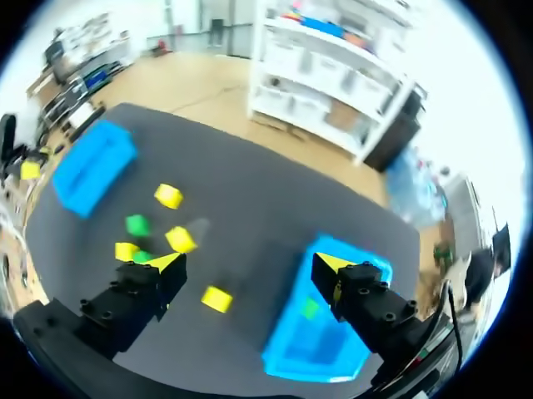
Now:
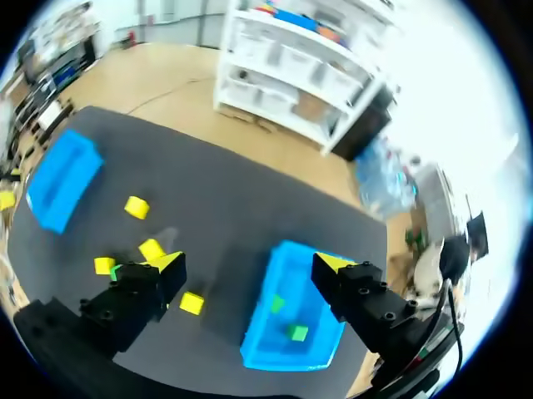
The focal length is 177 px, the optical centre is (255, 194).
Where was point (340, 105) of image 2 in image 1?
[370, 113]
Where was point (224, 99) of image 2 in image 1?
[258, 107]
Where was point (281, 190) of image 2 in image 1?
[318, 189]
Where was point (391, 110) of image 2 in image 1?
[419, 117]
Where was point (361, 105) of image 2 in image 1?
[390, 112]
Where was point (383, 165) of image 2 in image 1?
[414, 175]
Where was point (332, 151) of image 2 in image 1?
[364, 162]
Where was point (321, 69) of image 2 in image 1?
[350, 76]
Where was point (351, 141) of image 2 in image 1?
[382, 152]
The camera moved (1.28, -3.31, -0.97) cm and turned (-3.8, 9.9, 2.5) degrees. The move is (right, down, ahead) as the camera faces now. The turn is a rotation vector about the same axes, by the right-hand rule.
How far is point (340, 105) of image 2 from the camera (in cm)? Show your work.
Same point in image 1: (370, 113)
Lens distortion: too large to triangulate
Depth by eye ≈ 111.2 cm
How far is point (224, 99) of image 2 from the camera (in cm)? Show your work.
Same point in image 1: (258, 107)
Lens distortion: too large to triangulate
Depth by eye ≈ 137.1 cm
